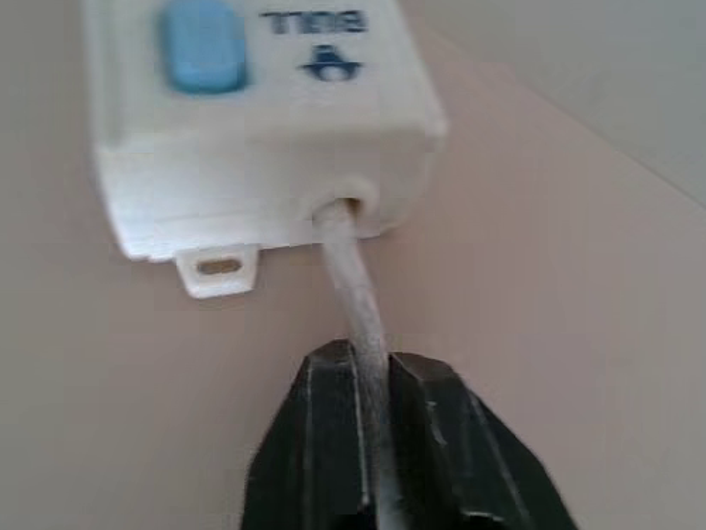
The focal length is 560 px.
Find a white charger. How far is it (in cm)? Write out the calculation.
Position in the image: (257, 98)
Endpoints: (92, 137), (444, 117)
Apparent size = sqrt((444 - 92)**2 + (137 - 117)**2) = 353 px
Physical size ~ 6.5 cm
Distance = focal length * physical size / apparent size = 560 * 6.5 / 353 = 10.3 cm
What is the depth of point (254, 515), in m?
0.062
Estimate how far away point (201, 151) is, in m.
0.095
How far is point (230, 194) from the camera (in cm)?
10.2
